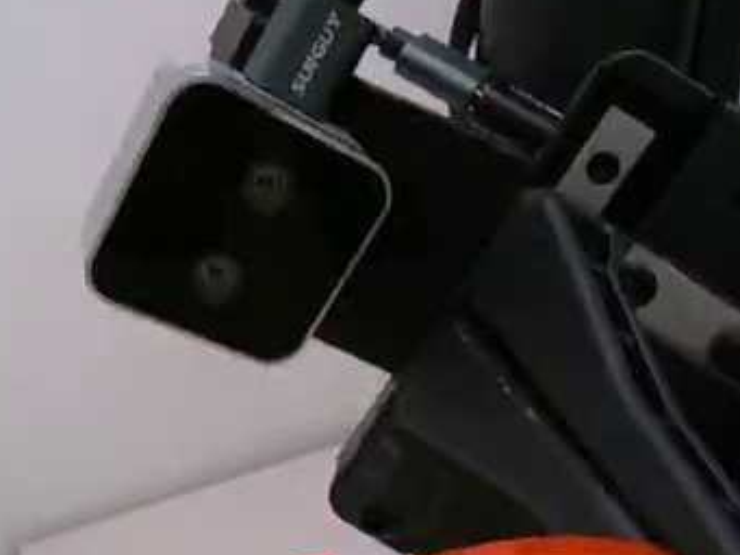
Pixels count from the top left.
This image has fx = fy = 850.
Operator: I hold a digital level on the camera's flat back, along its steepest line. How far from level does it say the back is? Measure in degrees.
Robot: 70°.
